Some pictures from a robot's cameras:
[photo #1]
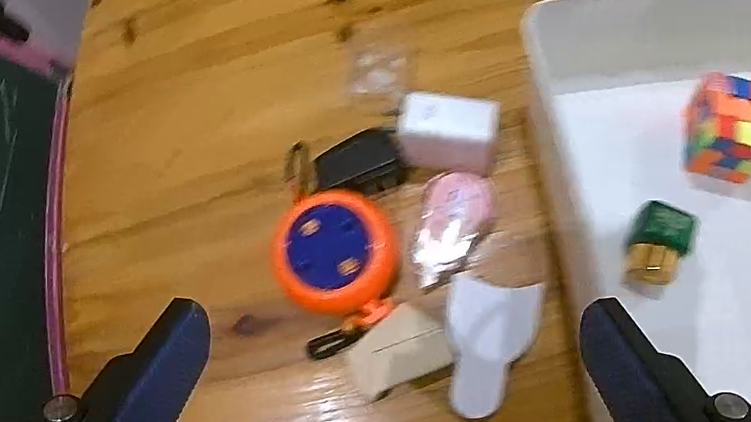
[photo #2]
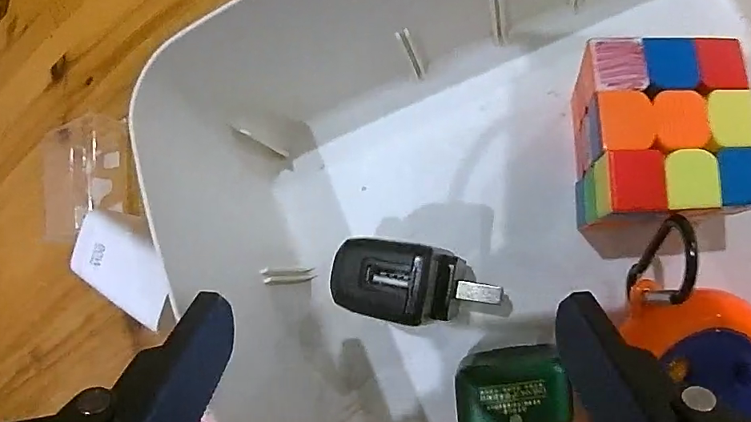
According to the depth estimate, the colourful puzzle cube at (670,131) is 13 cm from the camera.
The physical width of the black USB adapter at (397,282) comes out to 2 cm.
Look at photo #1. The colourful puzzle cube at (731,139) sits 26 cm from the camera.
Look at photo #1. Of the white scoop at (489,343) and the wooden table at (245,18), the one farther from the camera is the wooden table.
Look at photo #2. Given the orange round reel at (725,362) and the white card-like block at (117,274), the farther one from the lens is the white card-like block.
